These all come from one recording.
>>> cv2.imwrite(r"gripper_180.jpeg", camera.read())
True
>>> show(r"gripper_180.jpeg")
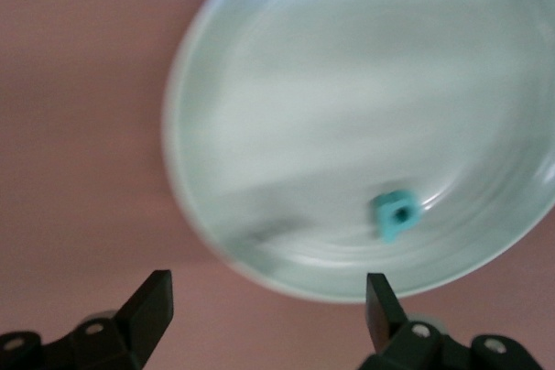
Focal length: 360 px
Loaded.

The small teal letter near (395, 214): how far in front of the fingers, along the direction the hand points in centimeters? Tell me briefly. About 5 cm along the axis.
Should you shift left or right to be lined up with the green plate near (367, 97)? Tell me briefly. From what I can see, right.
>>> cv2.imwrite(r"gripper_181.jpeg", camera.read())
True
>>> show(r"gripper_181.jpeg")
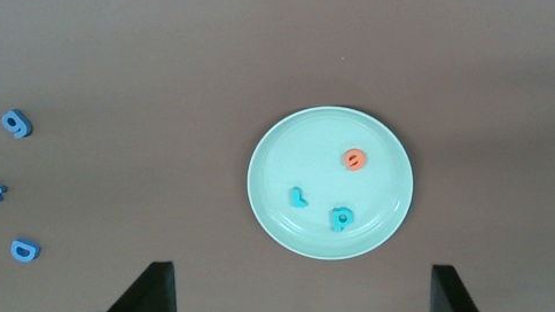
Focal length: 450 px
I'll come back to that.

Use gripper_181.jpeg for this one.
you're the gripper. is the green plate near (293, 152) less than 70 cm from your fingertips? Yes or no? Yes.
